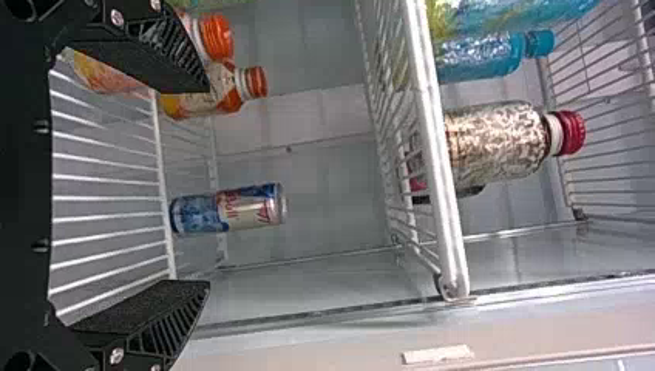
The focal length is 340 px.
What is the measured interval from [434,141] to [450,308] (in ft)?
0.389

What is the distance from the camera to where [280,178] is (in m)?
0.557

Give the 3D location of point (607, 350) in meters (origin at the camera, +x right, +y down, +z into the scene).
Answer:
(0.128, 0.077, 0.155)

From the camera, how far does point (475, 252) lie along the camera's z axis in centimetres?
41.2

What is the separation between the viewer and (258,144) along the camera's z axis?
560 mm

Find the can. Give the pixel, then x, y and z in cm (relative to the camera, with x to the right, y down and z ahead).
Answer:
(229,209), at (-12.0, 3.0, 39.0)

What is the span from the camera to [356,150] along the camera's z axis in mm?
549

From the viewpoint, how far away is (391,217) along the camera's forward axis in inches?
20.13

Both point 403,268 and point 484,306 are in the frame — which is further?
point 403,268

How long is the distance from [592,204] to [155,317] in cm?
55.8

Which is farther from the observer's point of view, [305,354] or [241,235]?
[241,235]

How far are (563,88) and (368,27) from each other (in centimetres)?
31.7

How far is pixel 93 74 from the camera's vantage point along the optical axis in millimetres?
283

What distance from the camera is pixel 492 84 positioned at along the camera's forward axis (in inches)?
21.14

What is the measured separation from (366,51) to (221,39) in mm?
302

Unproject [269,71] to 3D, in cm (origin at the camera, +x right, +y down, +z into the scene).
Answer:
(-10.8, -19.1, 57.1)

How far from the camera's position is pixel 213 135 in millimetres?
564

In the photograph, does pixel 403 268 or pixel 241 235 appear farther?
pixel 241 235
